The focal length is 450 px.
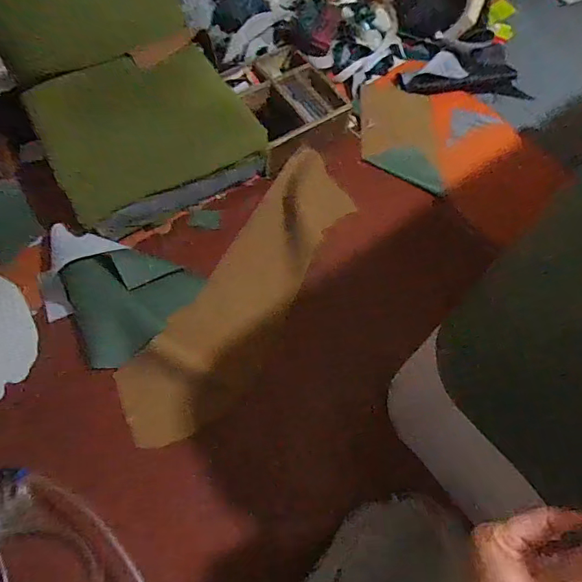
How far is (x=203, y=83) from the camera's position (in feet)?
2.704

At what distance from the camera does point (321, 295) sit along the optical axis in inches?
32.09

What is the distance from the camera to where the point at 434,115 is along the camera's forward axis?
1.000 meters

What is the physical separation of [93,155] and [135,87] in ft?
0.464

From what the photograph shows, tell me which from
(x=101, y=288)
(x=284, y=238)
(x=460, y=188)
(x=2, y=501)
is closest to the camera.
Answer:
(x=2, y=501)

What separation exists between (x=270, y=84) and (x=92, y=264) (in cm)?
50.3

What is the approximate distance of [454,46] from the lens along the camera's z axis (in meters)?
1.041

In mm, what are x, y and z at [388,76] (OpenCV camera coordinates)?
(220, -482, 1023)

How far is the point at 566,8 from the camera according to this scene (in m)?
1.186

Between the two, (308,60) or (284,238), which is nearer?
(284,238)

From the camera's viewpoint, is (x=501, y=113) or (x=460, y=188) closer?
(x=460, y=188)

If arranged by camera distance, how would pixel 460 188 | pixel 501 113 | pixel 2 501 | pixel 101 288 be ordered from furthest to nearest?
pixel 501 113, pixel 460 188, pixel 101 288, pixel 2 501

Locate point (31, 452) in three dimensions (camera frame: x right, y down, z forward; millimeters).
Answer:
(-421, 261, 737)

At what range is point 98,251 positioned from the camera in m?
0.758

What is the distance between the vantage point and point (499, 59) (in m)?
1.060

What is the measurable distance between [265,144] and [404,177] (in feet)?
0.966

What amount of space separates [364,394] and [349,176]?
431 millimetres

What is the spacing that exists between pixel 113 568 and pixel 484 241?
81.9cm

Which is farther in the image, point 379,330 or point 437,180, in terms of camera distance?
point 437,180

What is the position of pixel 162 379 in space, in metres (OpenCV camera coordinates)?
(-0.204, 0.141, 0.723)

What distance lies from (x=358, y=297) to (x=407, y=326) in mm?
102

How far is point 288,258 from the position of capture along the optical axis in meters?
0.831

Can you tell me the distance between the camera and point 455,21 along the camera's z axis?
1.063 metres
